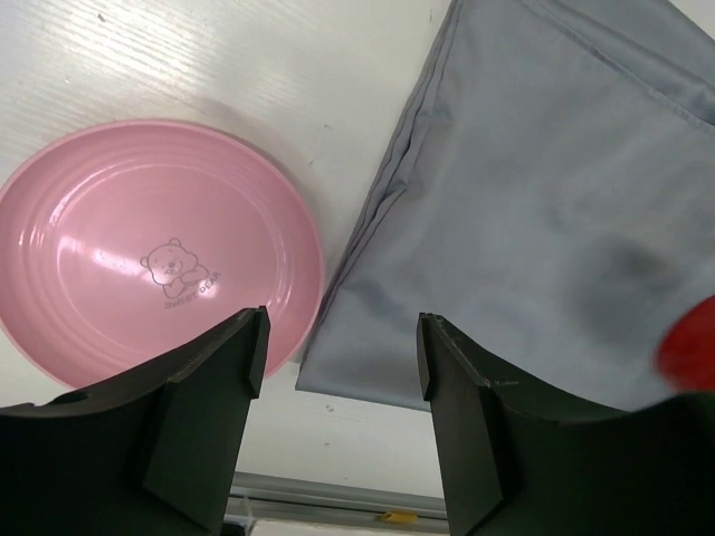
forward distance from the jaw tips along the tool axis to the grey cloth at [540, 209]:
0.19m
the grey cloth side relative to gripper (left/right):
right
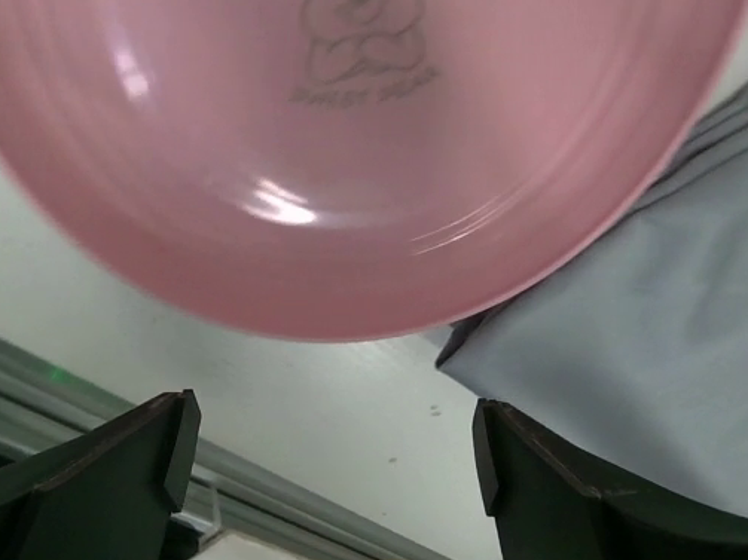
forward distance from the jaw tips along the tool axis to the grey cloth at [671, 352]:
0.09m
the grey cloth side relative to gripper (left/right):
right
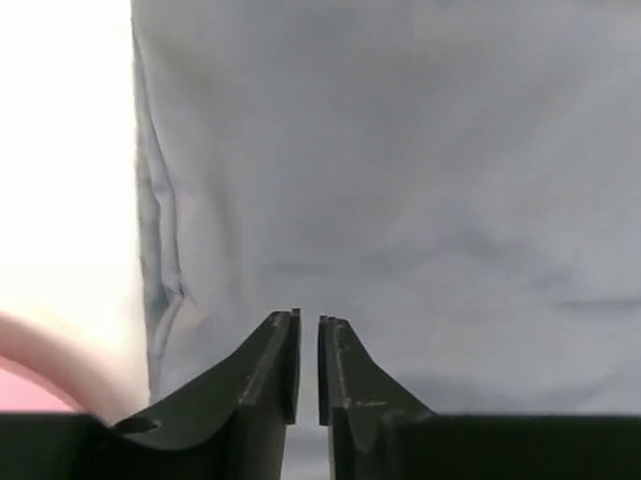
forward distance from the jaw tips along the tool axis to the grey cloth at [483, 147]:
0.11m
the grey cloth side relative to gripper (left/right):
right
